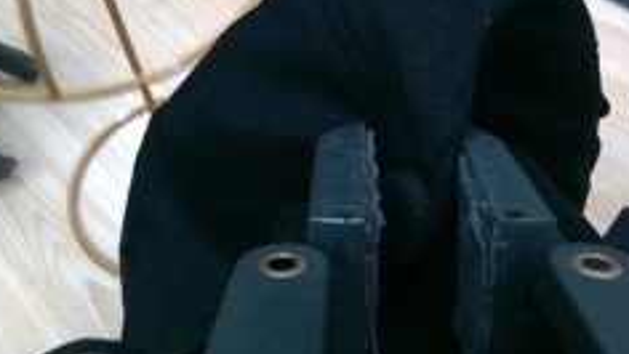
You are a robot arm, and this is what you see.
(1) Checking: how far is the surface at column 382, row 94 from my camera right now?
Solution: 113 millimeters
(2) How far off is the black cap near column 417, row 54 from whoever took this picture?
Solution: 108 millimeters
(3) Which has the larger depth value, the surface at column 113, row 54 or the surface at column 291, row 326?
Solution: the surface at column 113, row 54
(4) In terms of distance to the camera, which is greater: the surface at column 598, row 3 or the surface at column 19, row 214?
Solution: the surface at column 598, row 3
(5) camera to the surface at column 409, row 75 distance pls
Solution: 106 millimeters
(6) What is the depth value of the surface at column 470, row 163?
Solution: 93 millimeters
